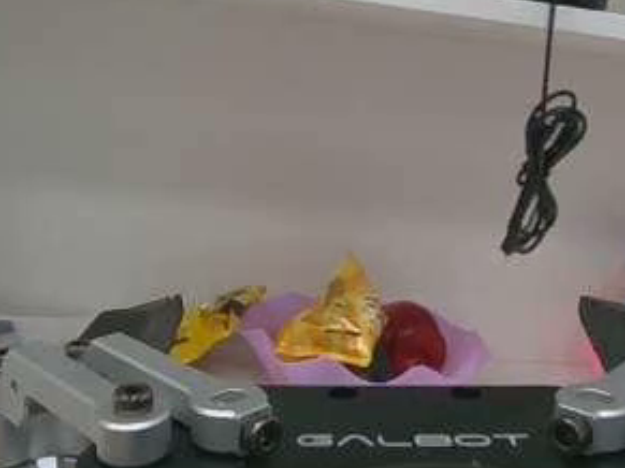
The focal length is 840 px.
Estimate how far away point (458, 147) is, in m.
0.81
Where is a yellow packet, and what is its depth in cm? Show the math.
Location: (340, 329)
Edge pixels: (317, 306), (373, 355)
Size in the image = √((373 − 317)² + (355 − 306)²) = 74 px
Physical size ≈ 5.6 cm
Distance from the camera = focal length × physical size ÷ size in the image = 840 × 5.6 ÷ 74 = 63.6 cm
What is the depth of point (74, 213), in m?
0.75
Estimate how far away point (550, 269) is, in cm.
84.2
